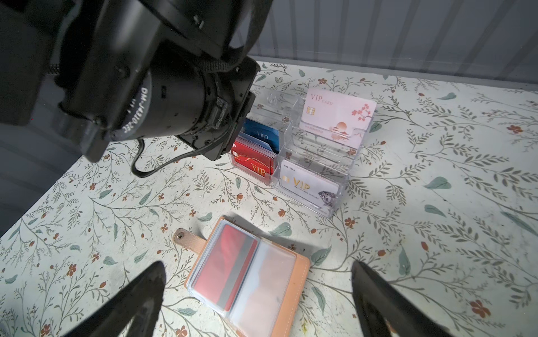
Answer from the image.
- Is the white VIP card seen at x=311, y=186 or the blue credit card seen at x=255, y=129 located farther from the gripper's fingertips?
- The blue credit card.
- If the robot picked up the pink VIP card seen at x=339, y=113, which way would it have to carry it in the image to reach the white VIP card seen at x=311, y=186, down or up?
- Down.
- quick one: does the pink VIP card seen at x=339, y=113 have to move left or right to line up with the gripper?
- Left.
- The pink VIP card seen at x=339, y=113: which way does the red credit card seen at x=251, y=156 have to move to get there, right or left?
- Right.
